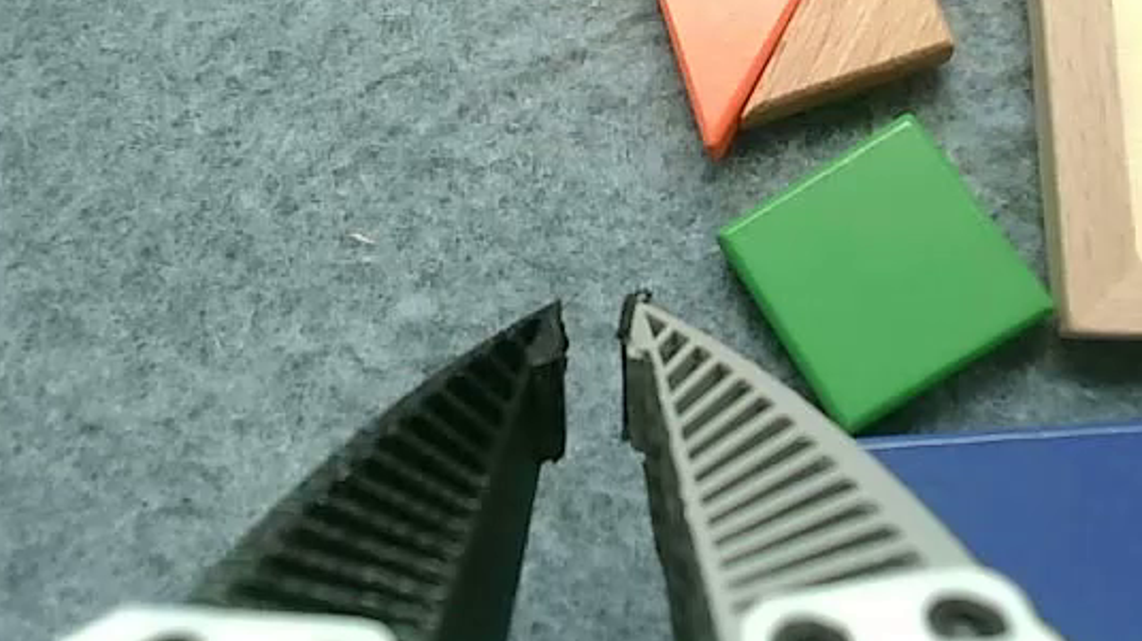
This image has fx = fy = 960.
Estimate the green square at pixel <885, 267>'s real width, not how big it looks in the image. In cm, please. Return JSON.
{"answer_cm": 3.5}
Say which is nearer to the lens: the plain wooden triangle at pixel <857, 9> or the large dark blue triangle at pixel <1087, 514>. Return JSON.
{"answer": "large dark blue triangle"}
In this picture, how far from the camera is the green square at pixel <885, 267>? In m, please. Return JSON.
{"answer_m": 0.140}
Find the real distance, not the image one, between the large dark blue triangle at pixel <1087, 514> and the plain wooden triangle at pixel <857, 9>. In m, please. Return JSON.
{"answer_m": 0.078}
